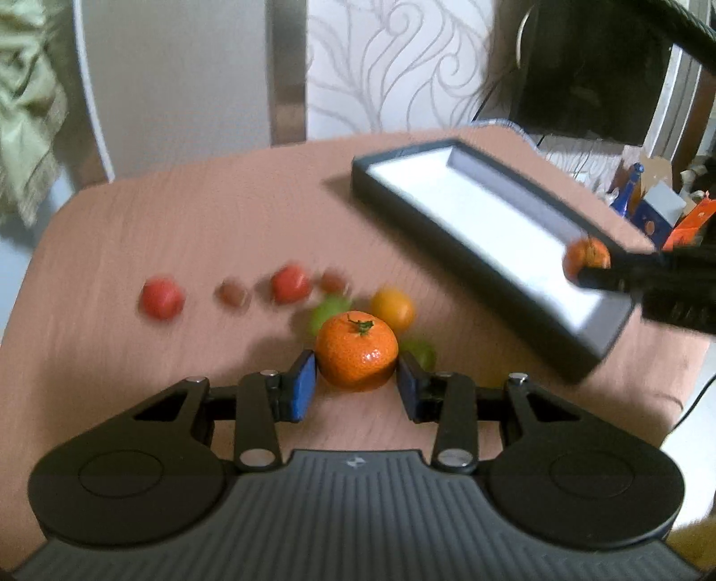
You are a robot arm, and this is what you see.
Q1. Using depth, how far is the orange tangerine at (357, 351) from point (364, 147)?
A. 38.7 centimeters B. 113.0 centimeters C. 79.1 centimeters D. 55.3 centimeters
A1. A

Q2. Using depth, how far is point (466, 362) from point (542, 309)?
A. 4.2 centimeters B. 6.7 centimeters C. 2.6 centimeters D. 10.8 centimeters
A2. B

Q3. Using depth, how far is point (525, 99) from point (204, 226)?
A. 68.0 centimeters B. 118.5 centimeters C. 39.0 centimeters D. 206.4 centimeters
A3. A

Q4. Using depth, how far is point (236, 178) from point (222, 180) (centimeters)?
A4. 1.8 centimeters

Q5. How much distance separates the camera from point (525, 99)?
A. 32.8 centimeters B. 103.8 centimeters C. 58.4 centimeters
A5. C

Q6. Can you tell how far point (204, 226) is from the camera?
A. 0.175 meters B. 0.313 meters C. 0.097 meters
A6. B

